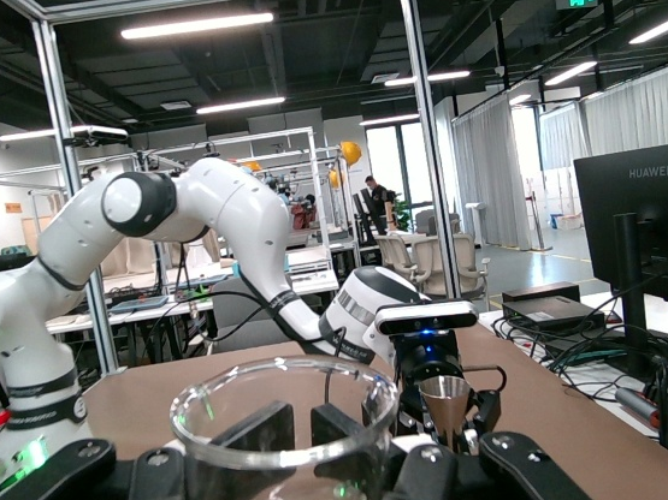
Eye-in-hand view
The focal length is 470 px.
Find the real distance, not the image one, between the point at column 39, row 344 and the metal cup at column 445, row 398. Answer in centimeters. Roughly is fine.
72 centimetres
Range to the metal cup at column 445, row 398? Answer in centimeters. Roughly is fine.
46 centimetres
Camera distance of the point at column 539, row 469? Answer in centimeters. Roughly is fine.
10 centimetres
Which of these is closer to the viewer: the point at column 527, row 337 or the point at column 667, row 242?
The point at column 667, row 242
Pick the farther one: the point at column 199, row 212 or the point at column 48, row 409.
The point at column 48, row 409
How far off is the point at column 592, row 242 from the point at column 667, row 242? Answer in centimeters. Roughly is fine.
25 centimetres
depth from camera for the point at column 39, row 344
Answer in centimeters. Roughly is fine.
81 centimetres
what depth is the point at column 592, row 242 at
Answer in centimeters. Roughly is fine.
116 centimetres
